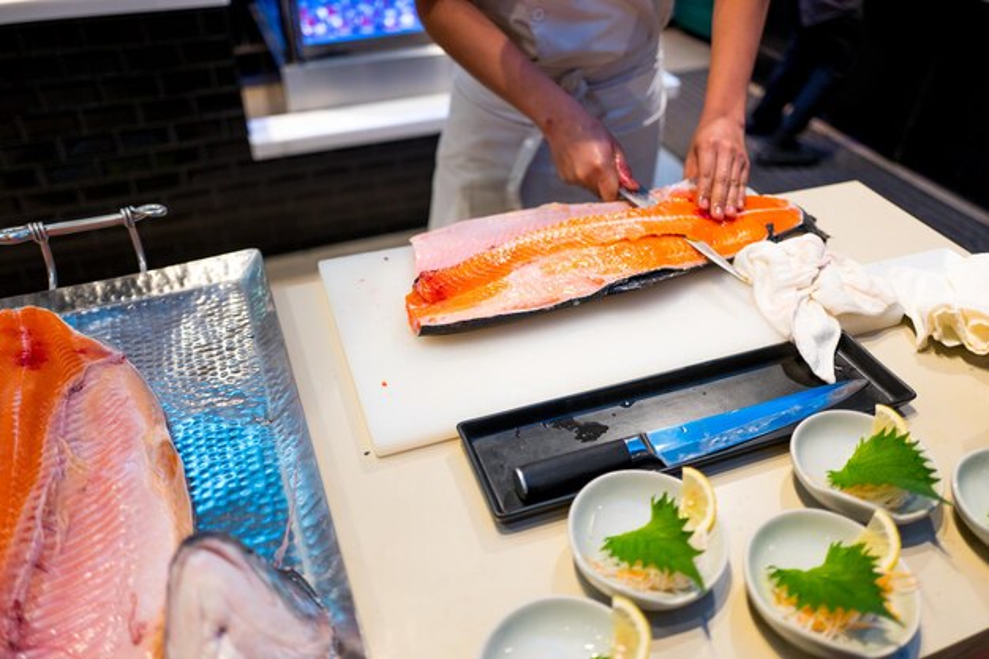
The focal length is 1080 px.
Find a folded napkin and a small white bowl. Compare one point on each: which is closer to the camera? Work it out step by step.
Folded napkin: at (814, 294), depth ~ 102.0 cm
Small white bowl: at (808, 553), depth ~ 79.7 cm
Compare the depths: 79.7 < 102.0
Closer to the camera: small white bowl
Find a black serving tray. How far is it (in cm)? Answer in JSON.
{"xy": [656, 413], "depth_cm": 93.3}
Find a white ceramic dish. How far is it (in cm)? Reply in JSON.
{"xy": [631, 514], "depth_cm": 82.3}
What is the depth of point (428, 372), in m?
0.980
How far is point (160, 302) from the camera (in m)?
1.014
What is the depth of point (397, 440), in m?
0.910
